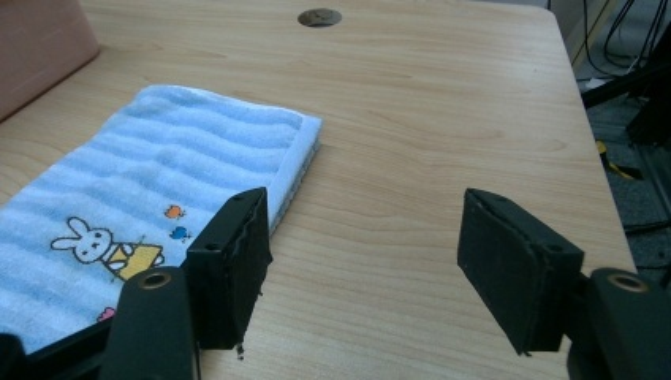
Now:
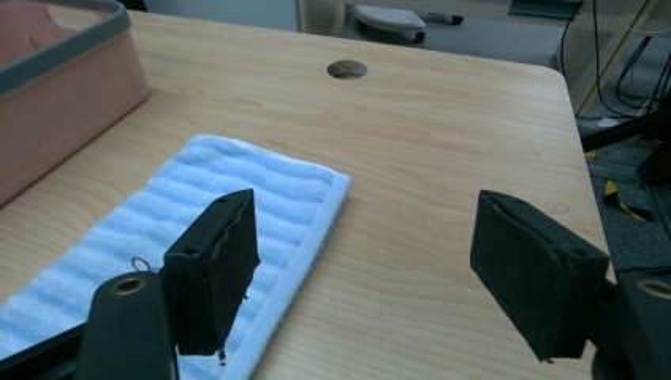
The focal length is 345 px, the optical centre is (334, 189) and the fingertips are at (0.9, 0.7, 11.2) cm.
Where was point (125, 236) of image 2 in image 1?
[60, 195]
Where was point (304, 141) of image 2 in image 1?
[272, 90]
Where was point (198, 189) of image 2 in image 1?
[149, 142]
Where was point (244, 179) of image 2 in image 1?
[201, 129]
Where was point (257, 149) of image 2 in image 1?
[216, 96]
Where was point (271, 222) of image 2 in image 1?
[232, 173]
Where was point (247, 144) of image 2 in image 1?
[205, 92]
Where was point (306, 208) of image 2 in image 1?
[271, 155]
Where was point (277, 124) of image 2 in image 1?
[242, 75]
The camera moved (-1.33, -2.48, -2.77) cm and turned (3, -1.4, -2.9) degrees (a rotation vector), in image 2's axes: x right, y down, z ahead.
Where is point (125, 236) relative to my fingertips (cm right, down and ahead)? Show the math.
In image 1: (60, 195)
Lens distortion: small
Without the rotation = (60, 195) rotated by (-3, 1.4, 2.9) degrees = (73, 199)
Shift in x = 73 - 125 = -52 px
Pixels from centre = 73 - 334 = -261 px
Depth = (focal length * move right - pixels from centre * move ahead) / shift = (345 * (-1.33) - (-261) * (-2.77)) / (-52) = (-458.85 - 722.97) / (-52) = -1181.82 / (-52) = 22.7 cm
Right of the camera = (x - centre x) * depth / focal length = (125 - 334) * 22.7 / 345 = -13.8 cm
Down from the camera = (y - centre y) * depth / focal length = (236 - 189) * 22.7 / 345 = 3.1 cm
Offset = (right, down, depth) - fingertips = (-13.8, 3.1, 22.7) - (0.9, 0.7, 11.2) = (-14.7, 2.4, 11.5) cm
Between the fingers? no
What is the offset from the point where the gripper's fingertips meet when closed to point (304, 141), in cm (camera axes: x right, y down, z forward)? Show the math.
In image 1: (272, 90)
Lens distortion: small
Without the rotation = (272, 90) rotated by (-3, 1.4, 2.9) degrees = (286, 107)
Shift in y = 107 - 141 = -34 px
Pixels from centre = 107 - 189 = -82 px
Depth = (focal length * move down - pixels from centre * move ahead) / shift = (345 * (-2.48) - (-82) * (-2.77)) / (-34) = (-855.6 - 227.14) / (-34) = -1082.74 / (-34) = 31.8 cm
Right of the camera = (x - centre x) * depth / focal length = (304 - 334) * 31.8 / 345 = -2.8 cm
Down from the camera = (y - centre y) * depth / focal length = (141 - 189) * 31.8 / 345 = -4.4 cm
Offset = (right, down, depth) - fingertips = (-2.8, -4.4, 31.8) - (0.9, 0.7, 11.2) = (-3.7, -5.1, 20.6) cm
Between the fingers? no
